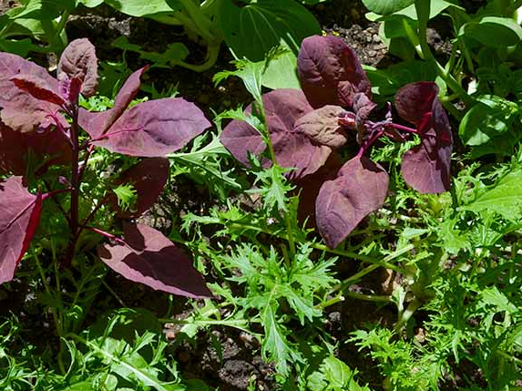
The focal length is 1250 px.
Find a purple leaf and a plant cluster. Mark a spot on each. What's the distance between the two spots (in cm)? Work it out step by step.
Purple leaf: at (154, 128), depth ≈ 70.0 cm
Plant cluster: at (337, 125), depth ≈ 78.1 cm
Difference across the image ≈ 11.7 cm
Depth difference = 78.1 − 70.0 = 8.1 cm
Straight-line distance = √(difference across the image² + depth difference²) = √(11.7² + 8.1²) = 14.2 cm
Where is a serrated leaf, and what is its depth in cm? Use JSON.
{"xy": [154, 262], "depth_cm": 73.1}
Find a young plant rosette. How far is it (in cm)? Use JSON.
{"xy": [61, 143], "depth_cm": 73.9}
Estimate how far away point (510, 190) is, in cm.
72.7
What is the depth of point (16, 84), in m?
0.689
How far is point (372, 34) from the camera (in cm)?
94.2
